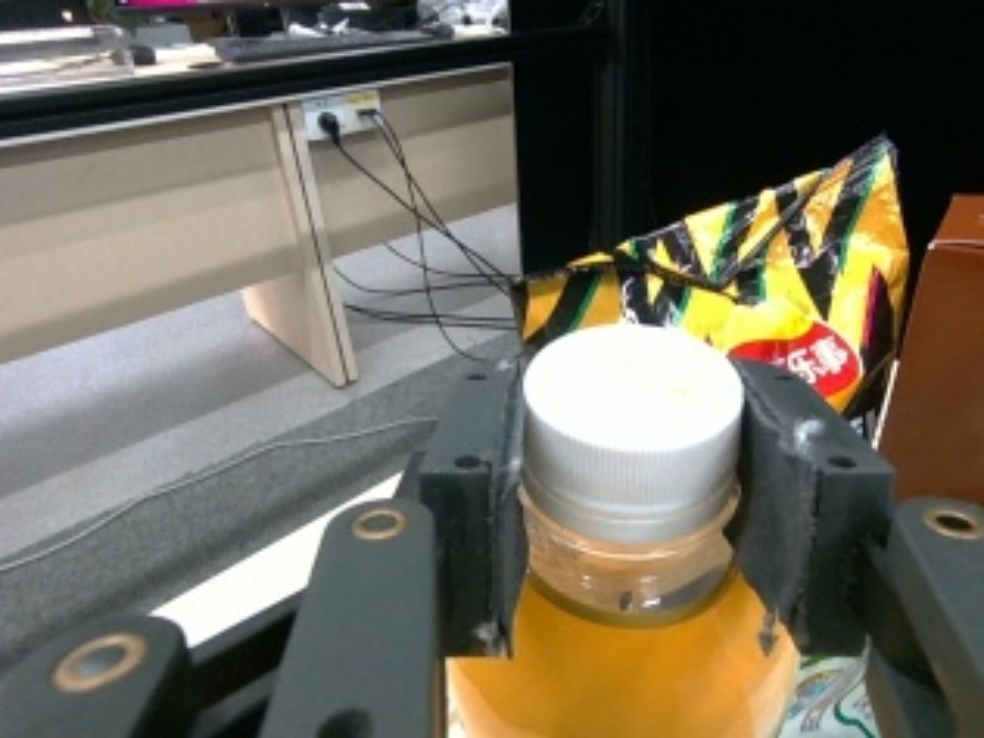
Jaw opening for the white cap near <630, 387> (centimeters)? approx. 2.6 centimeters
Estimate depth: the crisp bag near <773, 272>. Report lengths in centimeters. approx. 24.2 centimeters
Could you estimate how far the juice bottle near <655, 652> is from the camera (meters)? approx. 0.088 meters
